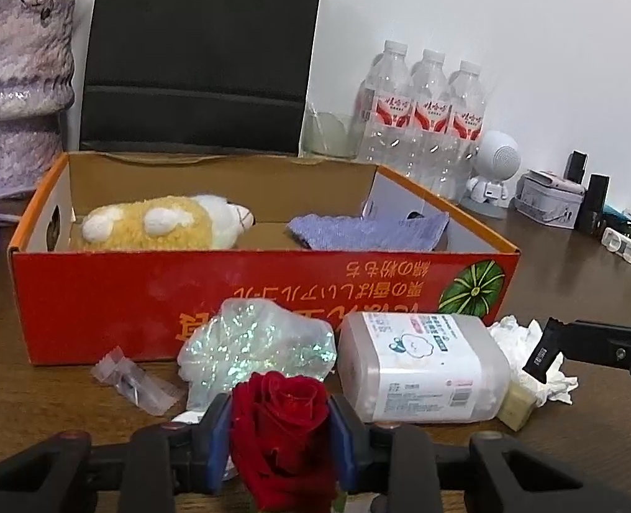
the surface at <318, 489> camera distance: 13 cm
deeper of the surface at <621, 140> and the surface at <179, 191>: the surface at <621, 140>
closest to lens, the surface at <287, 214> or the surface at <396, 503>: the surface at <396, 503>
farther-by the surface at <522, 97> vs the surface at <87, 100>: 26 cm
